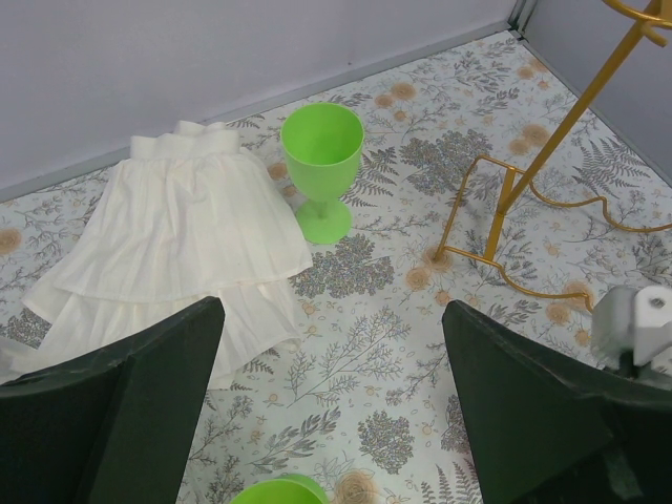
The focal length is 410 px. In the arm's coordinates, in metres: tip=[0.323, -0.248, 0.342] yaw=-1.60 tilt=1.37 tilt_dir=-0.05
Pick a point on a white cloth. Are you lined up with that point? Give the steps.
White cloth: at (192, 223)
Spot straight below the gripper: (313, 418)
Offset right in the picture ≈ -0.148 m
Offset up in the picture ≈ 0.207 m
Picture right, in the arm's axes = (cos(yaw), sin(yaw)) = (cos(-1.60), sin(-1.60)) = (-0.029, -1.000)
Picture up, in the arm's axes = (-sin(yaw), cos(yaw)) = (1.000, -0.029)
Move = offset right · picture right + offset up · picture up = -0.148 · (-0.029, -1.000) + 0.207 · (1.000, -0.029) = (0.211, 0.142) m
New position = tip + move = (0.323, -0.248) + (0.211, 0.142) = (0.534, -0.106) m
Distance to move = √(0.211² + 0.142²) = 0.254 m
Lined up (within 0.02 m)? 0.254 ≥ 0.02, so no
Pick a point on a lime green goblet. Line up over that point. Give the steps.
Lime green goblet: at (322, 133)
Spot straight below the gripper: (313, 418)
Offset right in the picture ≈ 0.001 m
Offset up in the picture ≈ 0.275 m
Picture right, in the arm's axes = (cos(yaw), sin(yaw)) = (cos(-1.60), sin(-1.60)) = (-0.029, -1.000)
Picture up, in the arm's axes = (-sin(yaw), cos(yaw)) = (1.000, -0.029)
Move = offset right · picture right + offset up · picture up = 0.001 · (-0.029, -1.000) + 0.275 · (1.000, -0.029) = (0.275, -0.009) m
New position = tip + move = (0.323, -0.248) + (0.275, -0.009) = (0.598, -0.257) m
Distance to move = √(0.275² + (-0.009)²) = 0.275 m
Lined up before the move (within 0.02 m)? 0.275 ≥ 0.02, so no
